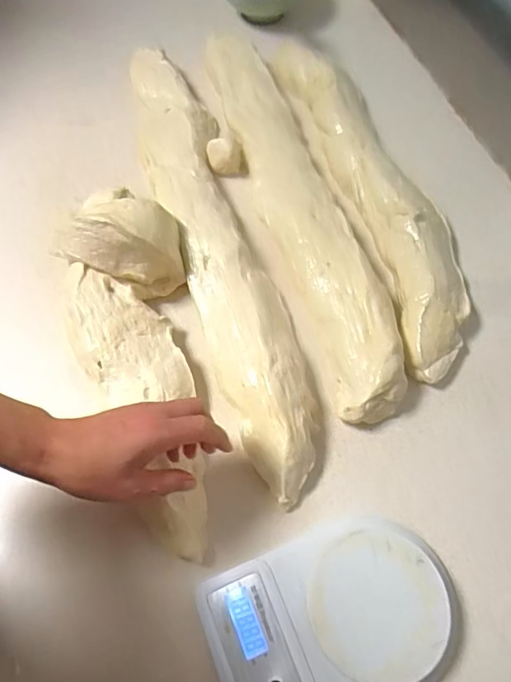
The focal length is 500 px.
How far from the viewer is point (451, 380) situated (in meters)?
0.539

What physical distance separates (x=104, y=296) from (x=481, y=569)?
1.481 ft

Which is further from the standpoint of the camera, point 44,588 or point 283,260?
point 283,260

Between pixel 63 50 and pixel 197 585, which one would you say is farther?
pixel 63 50

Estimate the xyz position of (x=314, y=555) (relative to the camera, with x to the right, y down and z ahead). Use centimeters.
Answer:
(5.2, 18.9, 44.0)

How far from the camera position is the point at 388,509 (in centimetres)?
48.0

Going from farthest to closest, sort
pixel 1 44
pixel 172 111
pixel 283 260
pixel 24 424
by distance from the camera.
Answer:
pixel 1 44
pixel 172 111
pixel 283 260
pixel 24 424

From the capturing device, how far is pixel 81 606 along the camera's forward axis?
44.2 centimetres

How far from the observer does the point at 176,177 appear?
2.047ft

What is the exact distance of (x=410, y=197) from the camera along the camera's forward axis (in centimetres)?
60.7

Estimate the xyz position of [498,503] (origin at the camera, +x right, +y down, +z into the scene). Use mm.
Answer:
(235, 157, 481)

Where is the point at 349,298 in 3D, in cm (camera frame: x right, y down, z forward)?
(10.2, -4.6, 54.2)

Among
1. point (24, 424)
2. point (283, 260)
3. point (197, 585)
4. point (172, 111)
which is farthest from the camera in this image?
point (172, 111)

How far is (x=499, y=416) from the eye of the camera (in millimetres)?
524

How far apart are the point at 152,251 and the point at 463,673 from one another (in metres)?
0.479

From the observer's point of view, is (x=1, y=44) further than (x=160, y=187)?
Yes

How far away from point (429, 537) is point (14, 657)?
1.257 feet

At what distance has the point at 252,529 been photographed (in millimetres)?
474

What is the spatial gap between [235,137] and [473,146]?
352 mm

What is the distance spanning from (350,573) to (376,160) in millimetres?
494

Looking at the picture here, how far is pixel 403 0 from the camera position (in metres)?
0.841

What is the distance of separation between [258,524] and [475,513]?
0.209 meters

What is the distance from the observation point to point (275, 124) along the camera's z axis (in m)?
0.691
